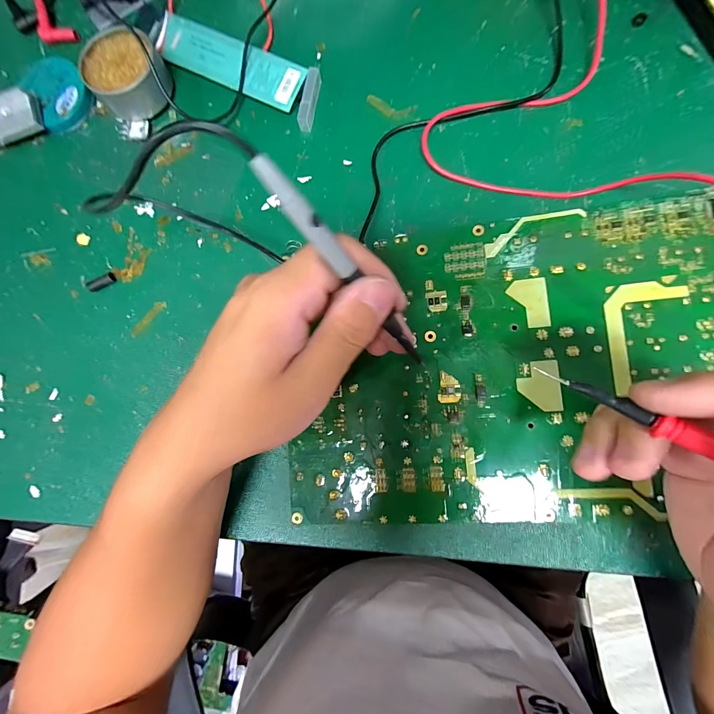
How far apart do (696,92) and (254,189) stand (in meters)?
0.37

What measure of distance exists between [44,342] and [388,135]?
0.35 m

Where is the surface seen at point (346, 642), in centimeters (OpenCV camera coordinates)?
(-0.8, 22.8, 26.9)

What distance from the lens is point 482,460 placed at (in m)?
0.22

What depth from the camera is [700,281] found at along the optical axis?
0.20 m

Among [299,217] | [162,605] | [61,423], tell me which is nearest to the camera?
[299,217]

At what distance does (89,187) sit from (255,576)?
0.49m

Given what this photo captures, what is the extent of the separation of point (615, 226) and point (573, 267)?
0.114 feet

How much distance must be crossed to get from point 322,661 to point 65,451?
0.879ft

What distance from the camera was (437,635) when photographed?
11.44 inches

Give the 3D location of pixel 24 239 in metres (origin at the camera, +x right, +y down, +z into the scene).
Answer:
(-0.299, -0.106, 0.303)

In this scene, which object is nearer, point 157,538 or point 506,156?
point 157,538

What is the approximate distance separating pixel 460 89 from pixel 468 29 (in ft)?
0.17

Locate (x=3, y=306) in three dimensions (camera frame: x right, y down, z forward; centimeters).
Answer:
(-31.4, -4.5, 29.9)

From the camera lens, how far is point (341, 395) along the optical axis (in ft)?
0.78

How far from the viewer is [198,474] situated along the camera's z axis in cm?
15.1

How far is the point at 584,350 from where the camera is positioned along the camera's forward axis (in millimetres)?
213

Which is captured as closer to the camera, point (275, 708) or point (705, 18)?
point (275, 708)

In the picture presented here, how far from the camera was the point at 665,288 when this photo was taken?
0.676 ft

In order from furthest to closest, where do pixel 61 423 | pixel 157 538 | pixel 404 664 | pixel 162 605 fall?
pixel 61 423 > pixel 404 664 > pixel 162 605 > pixel 157 538

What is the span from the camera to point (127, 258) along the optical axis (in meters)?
0.29

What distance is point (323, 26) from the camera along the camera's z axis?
0.30 meters

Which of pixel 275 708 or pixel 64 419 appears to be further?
pixel 64 419
